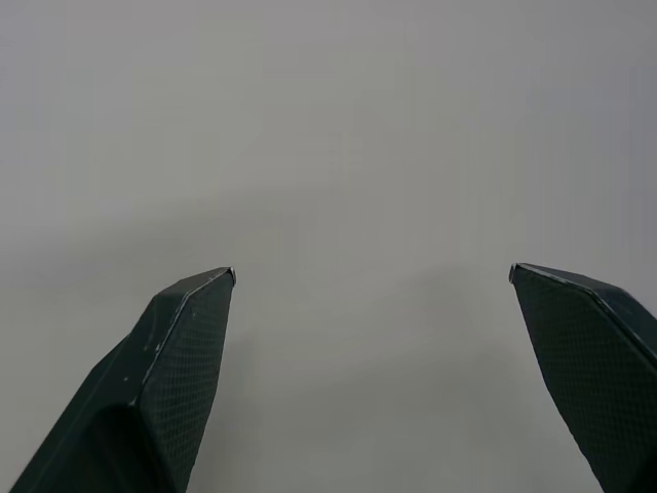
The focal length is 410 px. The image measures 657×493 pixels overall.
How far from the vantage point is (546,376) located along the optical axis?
0.083 meters

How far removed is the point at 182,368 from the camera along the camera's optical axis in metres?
0.066

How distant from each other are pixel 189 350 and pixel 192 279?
19 mm

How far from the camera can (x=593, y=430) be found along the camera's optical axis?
0.225 ft

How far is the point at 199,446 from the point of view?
7.4 cm

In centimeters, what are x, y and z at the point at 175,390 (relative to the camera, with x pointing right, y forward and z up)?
(-2.5, 6.4, -2.4)

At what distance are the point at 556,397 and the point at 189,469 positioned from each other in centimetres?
7.1

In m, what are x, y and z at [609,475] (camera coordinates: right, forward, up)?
(0.046, 0.065, -0.038)

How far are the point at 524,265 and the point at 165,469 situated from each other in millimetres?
84

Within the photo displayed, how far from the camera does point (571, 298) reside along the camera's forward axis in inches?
2.94

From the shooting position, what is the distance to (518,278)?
9.5cm

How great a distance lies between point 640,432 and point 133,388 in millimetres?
75

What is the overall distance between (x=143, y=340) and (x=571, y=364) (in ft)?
0.251

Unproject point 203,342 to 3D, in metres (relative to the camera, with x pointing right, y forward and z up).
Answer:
(-0.024, 0.076, -0.019)

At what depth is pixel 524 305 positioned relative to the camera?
9.3 centimetres

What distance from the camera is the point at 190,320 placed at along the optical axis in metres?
0.071

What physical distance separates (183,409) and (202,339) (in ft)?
0.045

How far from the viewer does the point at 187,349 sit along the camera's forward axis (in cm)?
6.9
